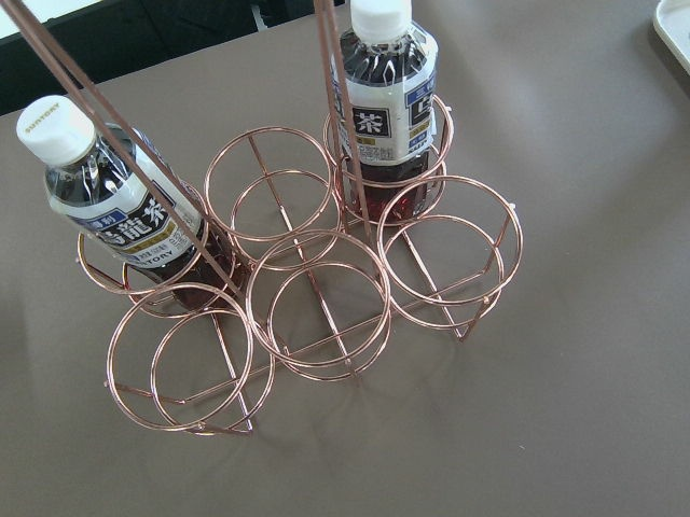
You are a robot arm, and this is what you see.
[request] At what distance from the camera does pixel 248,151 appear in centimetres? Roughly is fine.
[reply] Approximately 48 centimeters.
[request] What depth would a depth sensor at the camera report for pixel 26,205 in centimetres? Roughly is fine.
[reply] Approximately 48 centimeters.
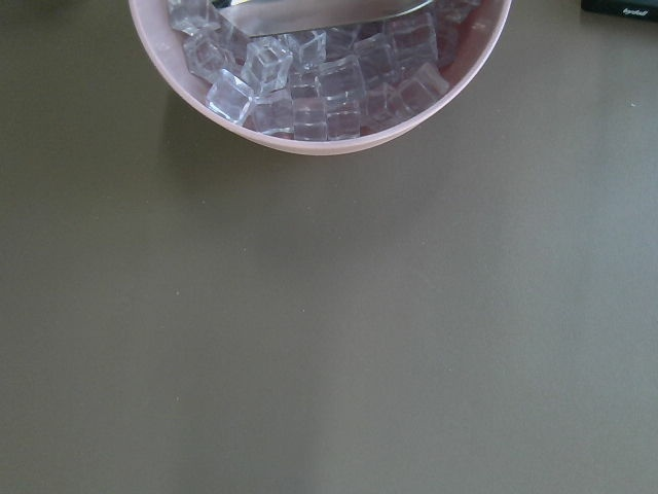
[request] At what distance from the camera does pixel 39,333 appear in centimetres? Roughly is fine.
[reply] Approximately 32 centimeters.
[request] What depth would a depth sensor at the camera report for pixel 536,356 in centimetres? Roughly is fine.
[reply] Approximately 31 centimeters.
